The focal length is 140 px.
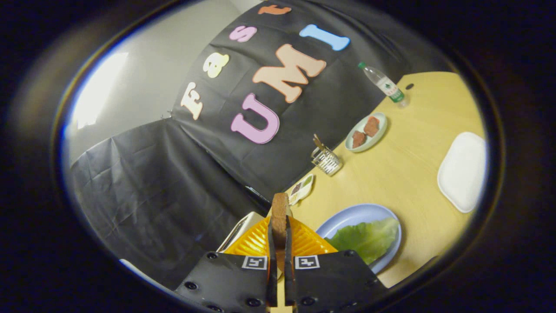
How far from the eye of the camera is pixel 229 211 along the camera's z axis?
797mm

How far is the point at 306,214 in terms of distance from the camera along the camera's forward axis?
0.449m

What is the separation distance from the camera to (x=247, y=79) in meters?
0.735

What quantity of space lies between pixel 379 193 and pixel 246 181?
947 millimetres

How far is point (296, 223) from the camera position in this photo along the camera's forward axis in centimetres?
12.0

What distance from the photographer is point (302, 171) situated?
903 mm

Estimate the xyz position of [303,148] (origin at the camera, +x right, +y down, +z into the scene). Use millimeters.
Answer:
(128, -94, 833)

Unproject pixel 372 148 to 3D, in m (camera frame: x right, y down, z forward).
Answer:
(0.298, -0.050, 0.397)

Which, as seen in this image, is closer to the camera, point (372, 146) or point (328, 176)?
point (372, 146)

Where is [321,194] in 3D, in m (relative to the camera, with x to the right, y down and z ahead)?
(0.138, 0.133, 0.473)

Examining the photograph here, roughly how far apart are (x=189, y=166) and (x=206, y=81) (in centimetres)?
75.9

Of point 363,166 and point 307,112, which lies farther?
point 307,112

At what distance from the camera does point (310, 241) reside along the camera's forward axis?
0.300ft

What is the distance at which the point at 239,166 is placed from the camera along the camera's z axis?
103.8 centimetres

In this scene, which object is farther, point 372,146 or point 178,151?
point 178,151

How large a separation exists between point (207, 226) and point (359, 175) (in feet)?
2.625

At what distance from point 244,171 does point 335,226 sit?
2.902 ft

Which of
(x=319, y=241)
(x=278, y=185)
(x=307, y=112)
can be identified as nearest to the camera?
(x=319, y=241)

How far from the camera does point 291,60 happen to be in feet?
1.992

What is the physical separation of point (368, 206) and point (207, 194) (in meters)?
0.868

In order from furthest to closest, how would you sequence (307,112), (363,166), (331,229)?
(307,112) > (363,166) > (331,229)

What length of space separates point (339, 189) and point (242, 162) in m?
0.770

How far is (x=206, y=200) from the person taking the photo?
2.516ft
